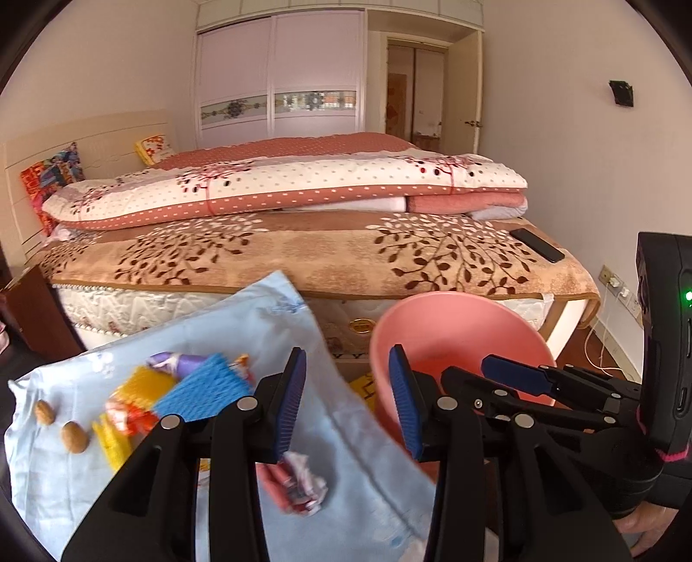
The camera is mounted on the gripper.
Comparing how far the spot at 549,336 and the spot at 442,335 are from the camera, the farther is the spot at 549,336.
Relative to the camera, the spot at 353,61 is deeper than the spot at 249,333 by 59.2in.
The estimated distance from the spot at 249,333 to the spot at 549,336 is 26.1in.
